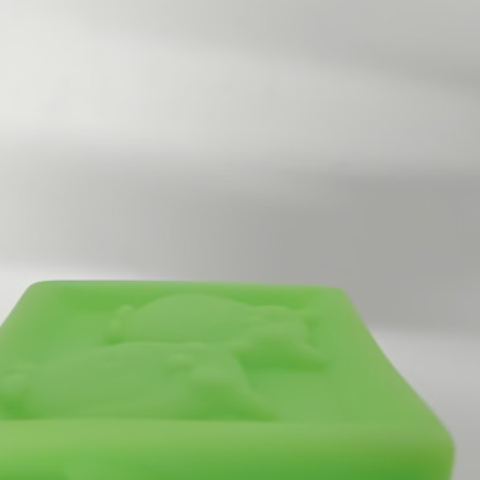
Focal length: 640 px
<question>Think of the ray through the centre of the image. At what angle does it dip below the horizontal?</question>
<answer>77 degrees</answer>
